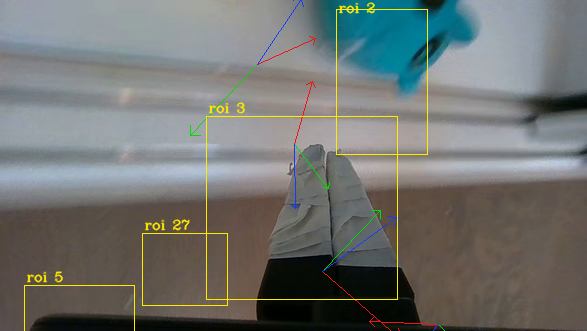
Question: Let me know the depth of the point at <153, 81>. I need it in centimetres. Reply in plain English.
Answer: That's 22.6cm.

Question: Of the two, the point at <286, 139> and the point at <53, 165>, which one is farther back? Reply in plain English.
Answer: The point at <286, 139> is farther.

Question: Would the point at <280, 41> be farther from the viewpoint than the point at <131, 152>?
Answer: Yes.

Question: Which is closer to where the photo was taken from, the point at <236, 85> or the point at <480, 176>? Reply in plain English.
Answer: The point at <236, 85> is in front.

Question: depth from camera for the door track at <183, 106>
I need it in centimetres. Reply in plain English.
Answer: Around 23.5cm.

